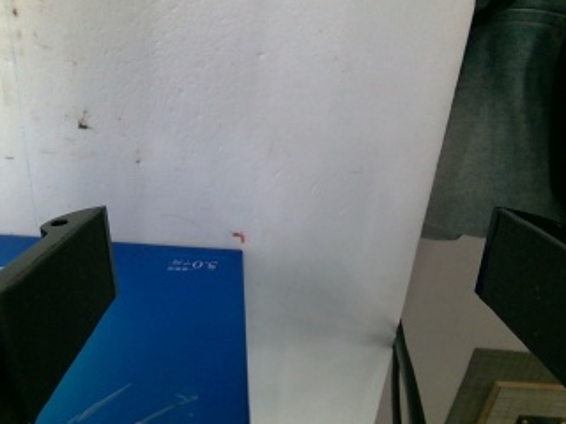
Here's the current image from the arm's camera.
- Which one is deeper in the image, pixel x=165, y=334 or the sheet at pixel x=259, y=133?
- the sheet at pixel x=259, y=133
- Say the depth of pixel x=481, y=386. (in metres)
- 1.260 m
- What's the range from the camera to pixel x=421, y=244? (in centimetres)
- 103.1 cm
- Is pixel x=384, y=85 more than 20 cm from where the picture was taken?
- yes
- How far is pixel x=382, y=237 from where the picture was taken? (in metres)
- 0.310 m
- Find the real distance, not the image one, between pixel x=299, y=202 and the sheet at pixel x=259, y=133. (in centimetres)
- 6.0 cm
